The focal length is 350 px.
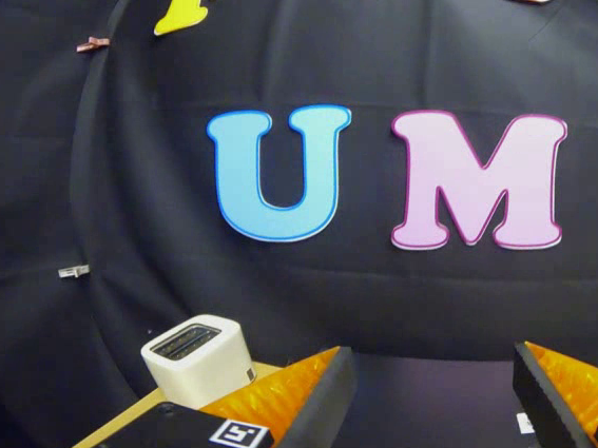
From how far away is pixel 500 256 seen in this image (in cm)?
65.1

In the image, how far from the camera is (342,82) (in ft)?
2.326

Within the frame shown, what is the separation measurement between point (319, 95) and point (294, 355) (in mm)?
742

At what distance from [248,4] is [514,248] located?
0.986 m

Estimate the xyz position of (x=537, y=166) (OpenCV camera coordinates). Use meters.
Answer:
(0.488, -0.142, 0.586)

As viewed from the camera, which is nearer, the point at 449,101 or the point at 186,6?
the point at 449,101

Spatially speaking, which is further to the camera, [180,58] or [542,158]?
[180,58]

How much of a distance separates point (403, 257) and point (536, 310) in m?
0.353

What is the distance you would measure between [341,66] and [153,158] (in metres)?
0.568

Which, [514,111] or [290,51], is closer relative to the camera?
[514,111]

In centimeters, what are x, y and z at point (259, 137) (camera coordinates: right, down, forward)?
(-10.2, -22.5, 79.5)

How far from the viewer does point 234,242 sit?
871 millimetres

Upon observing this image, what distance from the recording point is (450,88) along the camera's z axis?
0.626 m

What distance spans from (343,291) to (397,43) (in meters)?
0.660

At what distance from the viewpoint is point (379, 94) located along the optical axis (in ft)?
2.247

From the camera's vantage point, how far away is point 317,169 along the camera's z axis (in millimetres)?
758

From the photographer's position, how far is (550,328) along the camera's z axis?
0.632m

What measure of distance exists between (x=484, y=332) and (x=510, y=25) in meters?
0.839

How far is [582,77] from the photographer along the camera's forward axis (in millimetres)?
500

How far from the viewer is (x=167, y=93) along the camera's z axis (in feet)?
2.900

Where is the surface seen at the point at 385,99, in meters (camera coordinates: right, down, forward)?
(0.170, -0.306, 0.682)
